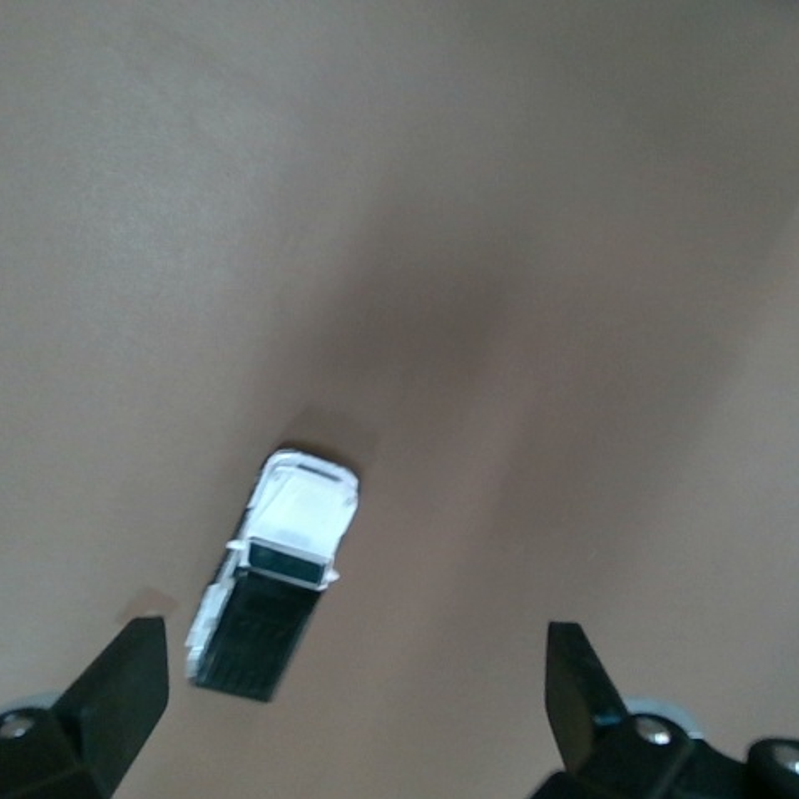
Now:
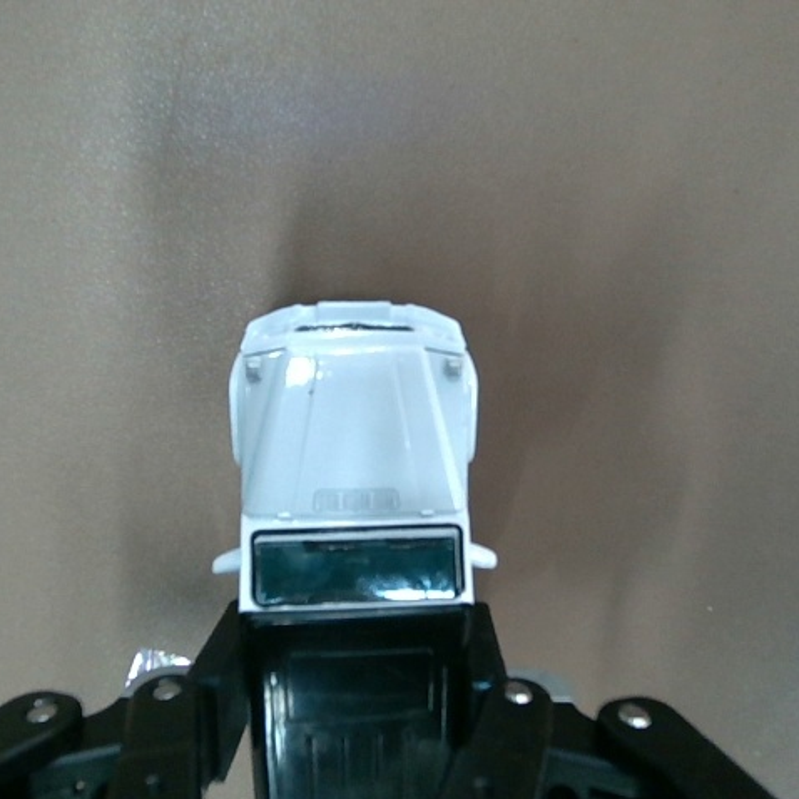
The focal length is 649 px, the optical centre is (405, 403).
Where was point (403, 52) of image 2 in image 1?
[334, 361]
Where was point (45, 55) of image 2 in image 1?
[188, 330]
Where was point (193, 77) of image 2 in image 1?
[246, 351]
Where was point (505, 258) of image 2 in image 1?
[359, 447]
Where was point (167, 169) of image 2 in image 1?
[224, 382]
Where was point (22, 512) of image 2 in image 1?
[110, 508]
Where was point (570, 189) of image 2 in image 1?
[392, 426]
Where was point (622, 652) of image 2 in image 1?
[377, 635]
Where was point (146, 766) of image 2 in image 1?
on the gripper
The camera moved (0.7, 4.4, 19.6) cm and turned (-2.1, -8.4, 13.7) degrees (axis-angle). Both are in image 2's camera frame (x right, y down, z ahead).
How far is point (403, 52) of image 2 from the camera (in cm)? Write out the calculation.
In image 1: (334, 361)
Lens distortion: small
Without the rotation = (334, 361) rotated by (2.1, 8.4, -13.7) degrees = (418, 344)
Disparity in y = 344 - 52 = 292 px
Pixels from centre = 344 - 403 = -59 px
Depth = (focal length * move down - pixels from centre * move ahead) / disparity = (649 * 4.4 - (-59) * 19.6) / 292 = (2855.6 - (-1156.4)) / 292 = 4012 / 292 = 13.7 cm
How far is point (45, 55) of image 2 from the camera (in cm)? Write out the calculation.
In image 1: (188, 330)
Lens distortion: small
Without the rotation = (188, 330) rotated by (2.1, 8.4, -13.7) degrees = (275, 350)
Disparity in y = 350 - 55 = 295 px
Pixels from centre = 350 - 403 = -53 px
Depth = (focal length * move down - pixels from centre * move ahead) / disparity = (649 * 4.4 - (-53) * 19.6) / 295 = (2855.6 - (-1038.8)) / 295 = 3894.4 / 295 = 13.2 cm
